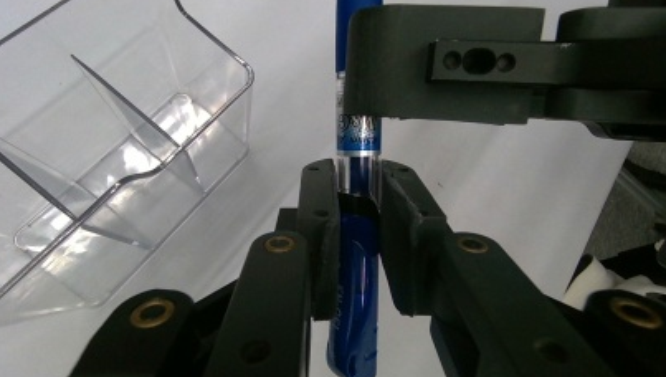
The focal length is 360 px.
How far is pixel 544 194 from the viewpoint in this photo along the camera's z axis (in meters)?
0.280

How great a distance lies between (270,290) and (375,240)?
0.048 metres

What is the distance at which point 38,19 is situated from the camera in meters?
0.119

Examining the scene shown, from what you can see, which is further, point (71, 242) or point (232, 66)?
point (232, 66)

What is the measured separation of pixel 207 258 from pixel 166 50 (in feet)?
0.373

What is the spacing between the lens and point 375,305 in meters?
0.105

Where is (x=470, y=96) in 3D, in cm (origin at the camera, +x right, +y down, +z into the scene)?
(3.4, -2.3, 8.9)

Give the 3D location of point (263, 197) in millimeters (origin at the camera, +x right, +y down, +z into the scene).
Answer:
(-43, 6, 222)

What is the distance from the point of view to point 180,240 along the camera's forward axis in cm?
20.5

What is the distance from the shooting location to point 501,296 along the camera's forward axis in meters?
0.061

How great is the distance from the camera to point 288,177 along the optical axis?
22.9 cm

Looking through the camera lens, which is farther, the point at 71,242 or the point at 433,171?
the point at 433,171

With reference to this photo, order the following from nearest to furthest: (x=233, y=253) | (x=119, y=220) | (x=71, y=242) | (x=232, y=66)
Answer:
(x=71, y=242) → (x=119, y=220) → (x=232, y=66) → (x=233, y=253)

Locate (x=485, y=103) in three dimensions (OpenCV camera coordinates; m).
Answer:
(0.038, -0.021, 0.089)

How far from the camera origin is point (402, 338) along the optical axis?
0.728 ft

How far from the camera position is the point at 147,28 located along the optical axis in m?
0.155

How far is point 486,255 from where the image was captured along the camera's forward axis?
0.072m

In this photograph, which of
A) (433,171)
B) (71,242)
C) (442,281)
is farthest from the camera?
(433,171)

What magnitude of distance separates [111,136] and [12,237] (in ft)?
0.236

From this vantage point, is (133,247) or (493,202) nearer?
(133,247)

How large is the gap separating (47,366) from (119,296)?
4.3cm

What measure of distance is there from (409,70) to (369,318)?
2.67 inches

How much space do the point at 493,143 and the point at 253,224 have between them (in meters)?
0.192
